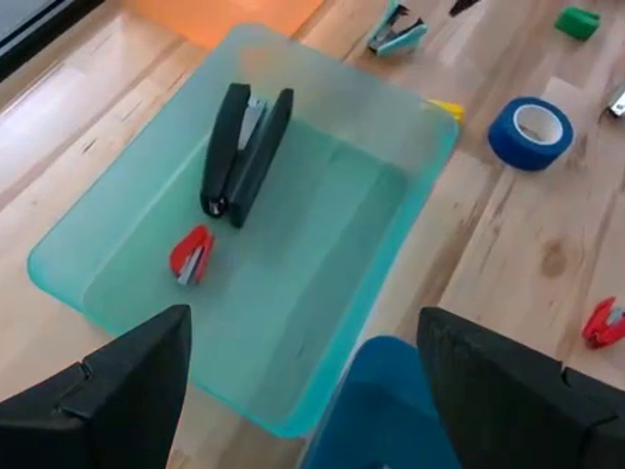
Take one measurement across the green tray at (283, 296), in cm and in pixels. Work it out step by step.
Actual size ≈ 20.1 cm
Edge pixels: (137, 136), (379, 285)
Size in the image = √((379 - 137)² + (285 - 136)²) = 284 px
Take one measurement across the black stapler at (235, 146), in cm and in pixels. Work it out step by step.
Actual size ≈ 5.1 cm
Edge pixels: (211, 137), (271, 161)
Size in the image = √((271 - 211)² + (161 - 137)²) = 65 px
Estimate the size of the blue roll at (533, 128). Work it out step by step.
Actual size ≈ 6.9 cm
Edge pixels: (503, 160), (556, 106)
Size in the image = √((556 - 503)² + (160 - 106)²) = 76 px
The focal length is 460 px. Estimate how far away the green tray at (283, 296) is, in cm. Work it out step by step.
Distance = focal length × actual size / size in the image = 460 × 20.1 / 284 = 32.6 cm
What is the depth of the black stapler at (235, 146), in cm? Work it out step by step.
Distance = focal length × actual size / size in the image = 460 × 5.1 / 65 = 36.1 cm
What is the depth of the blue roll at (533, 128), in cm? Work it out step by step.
Distance = focal length × actual size / size in the image = 460 × 6.9 / 76 = 41.8 cm
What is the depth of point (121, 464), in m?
0.068
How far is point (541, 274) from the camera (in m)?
0.356
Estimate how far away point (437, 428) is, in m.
0.301
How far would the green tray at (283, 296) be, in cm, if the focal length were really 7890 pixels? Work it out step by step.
Distance = focal length × actual size / size in the image = 7890 × 20.1 / 284 = 558.4 cm
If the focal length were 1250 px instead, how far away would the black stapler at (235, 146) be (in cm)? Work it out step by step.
Distance = focal length × actual size / size in the image = 1250 × 5.1 / 65 = 98.1 cm
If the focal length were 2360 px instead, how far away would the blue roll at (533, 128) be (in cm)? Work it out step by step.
Distance = focal length × actual size / size in the image = 2360 × 6.9 / 76 = 214.3 cm
